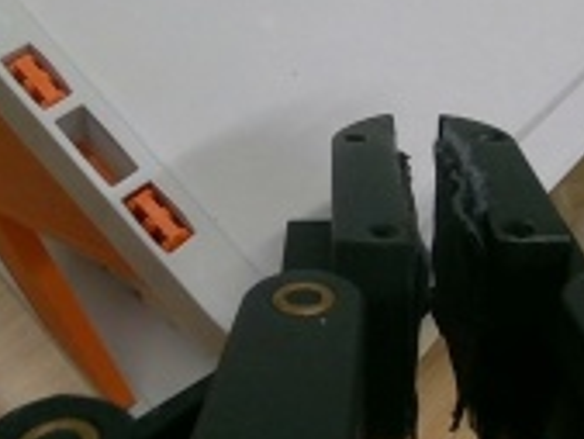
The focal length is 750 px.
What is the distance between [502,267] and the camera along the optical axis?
0.248 ft

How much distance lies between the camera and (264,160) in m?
0.097

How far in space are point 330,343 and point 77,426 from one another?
2.2cm

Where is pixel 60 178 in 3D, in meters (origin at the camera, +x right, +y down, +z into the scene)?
(-0.032, -0.006, 0.105)

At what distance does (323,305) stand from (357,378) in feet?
0.035

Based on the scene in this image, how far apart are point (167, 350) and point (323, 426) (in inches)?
8.31

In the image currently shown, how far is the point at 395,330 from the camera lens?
3.13 inches

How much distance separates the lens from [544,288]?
0.076 meters

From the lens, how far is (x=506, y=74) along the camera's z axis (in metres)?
0.126

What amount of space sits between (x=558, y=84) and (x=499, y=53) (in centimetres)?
1.2

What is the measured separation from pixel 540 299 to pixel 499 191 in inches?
0.52

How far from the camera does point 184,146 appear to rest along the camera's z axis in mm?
97

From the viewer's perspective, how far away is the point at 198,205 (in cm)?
9.0

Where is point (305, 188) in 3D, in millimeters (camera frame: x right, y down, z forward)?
(2, -4, 97)

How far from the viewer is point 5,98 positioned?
0.355 ft

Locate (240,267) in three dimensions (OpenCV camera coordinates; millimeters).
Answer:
(-6, 6, 88)

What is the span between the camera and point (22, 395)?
0.253m

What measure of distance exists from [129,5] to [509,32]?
0.066 meters
